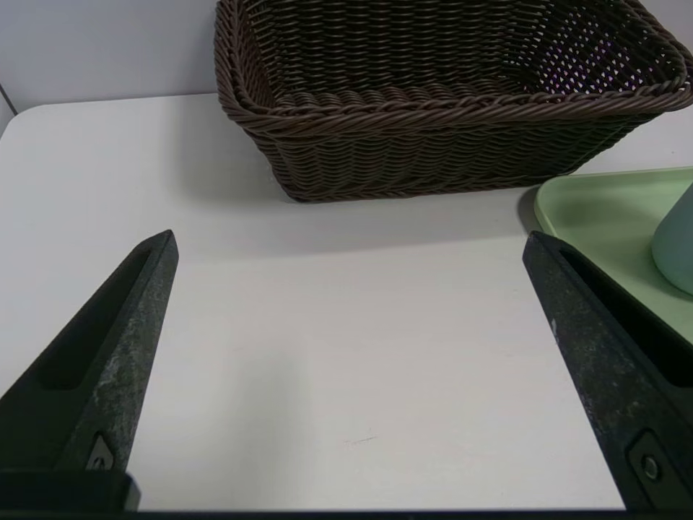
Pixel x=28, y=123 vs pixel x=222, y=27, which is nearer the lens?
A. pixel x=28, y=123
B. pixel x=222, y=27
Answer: B
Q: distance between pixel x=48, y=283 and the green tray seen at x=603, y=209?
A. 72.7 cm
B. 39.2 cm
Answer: B
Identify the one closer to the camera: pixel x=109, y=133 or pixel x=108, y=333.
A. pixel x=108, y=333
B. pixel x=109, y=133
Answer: A
